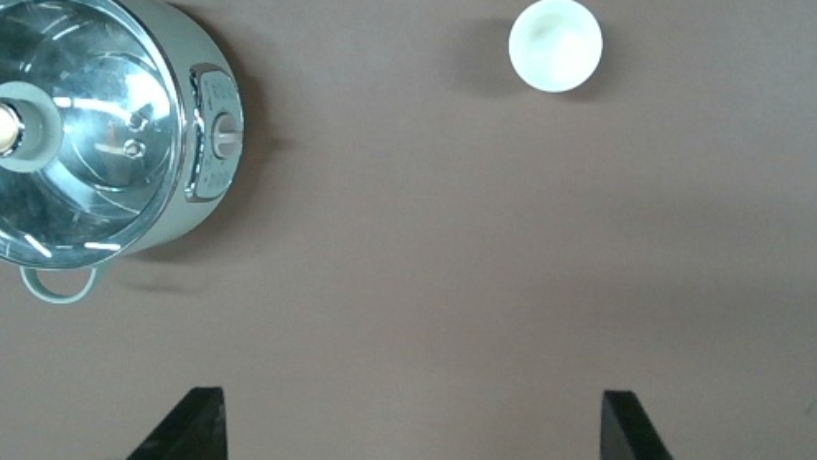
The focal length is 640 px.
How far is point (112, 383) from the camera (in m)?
0.688
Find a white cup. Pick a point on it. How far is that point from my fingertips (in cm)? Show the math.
Where the fingertips would meet: at (413, 425), depth ≈ 16.4 cm
White cup: at (555, 37), depth ≈ 56.1 cm
Ahead = object depth − fingertip depth = 56.1 − 16.4 = 39.7 cm
Right of the fingertips ≈ 10.0 cm
Down from the fingertips ≈ -19.1 cm
Straight-line distance = √(ahead² + right² + down²) = √(39.7² + 10.0² + (-19.1)²) = 45.2 cm
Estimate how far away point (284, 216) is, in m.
0.652
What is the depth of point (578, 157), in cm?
62.3
